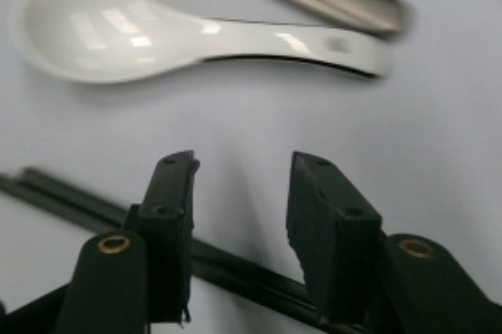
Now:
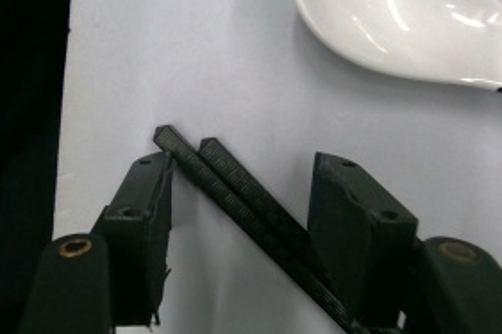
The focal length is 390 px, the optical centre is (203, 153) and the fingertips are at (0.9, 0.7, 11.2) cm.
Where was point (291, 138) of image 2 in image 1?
[93, 151]
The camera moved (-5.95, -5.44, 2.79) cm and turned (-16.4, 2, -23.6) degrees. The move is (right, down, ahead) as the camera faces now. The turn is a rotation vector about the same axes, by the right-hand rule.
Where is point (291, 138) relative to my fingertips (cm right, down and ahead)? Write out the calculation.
In image 1: (93, 151)
Lens distortion: small
Corrected for the turn = (93, 151) rotated by (16.4, -2, 23.6) degrees = (106, -13)
Shift in x = 106 - 291 = -185 px
Pixels from centre = 106 - 203 = -97 px
Depth = (focal length · move right - pixels from centre · move ahead) / shift = (390 · (-5.95) - (-97) · 2.79) / (-185) = (-2320.5 - (-270.63)) / (-185) = -2049.87 / (-185) = 11.1 cm
Right of the camera = (x - centre x) · depth / focal length = (291 - 203) · 11.1 / 390 = 2.5 cm
Down from the camera = (y - centre y) · depth / focal length = (138 - 153) · 11.1 / 390 = -0.4 cm
From the fingertips = (right, down, depth) - fingertips = (2.5, -0.4, 11.1) - (0.9, 0.7, 11.2) = (1.6, -1.1, -0.1) cm
Between the fingers? maybe
